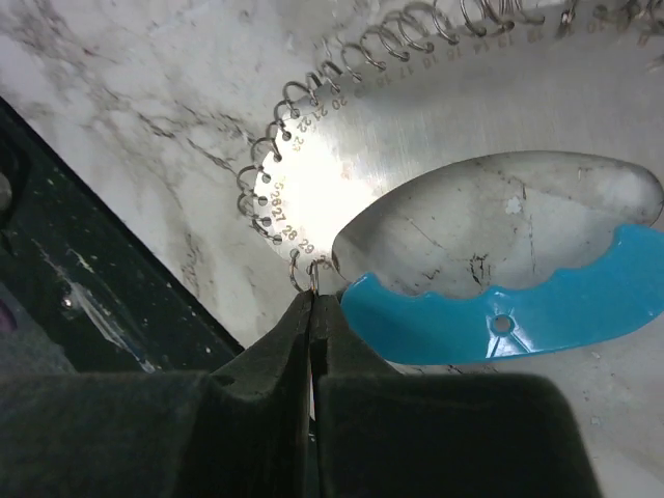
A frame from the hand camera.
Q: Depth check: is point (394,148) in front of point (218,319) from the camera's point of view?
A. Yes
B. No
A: A
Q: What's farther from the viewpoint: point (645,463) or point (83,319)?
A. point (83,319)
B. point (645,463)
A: A
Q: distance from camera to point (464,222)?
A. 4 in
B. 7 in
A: B
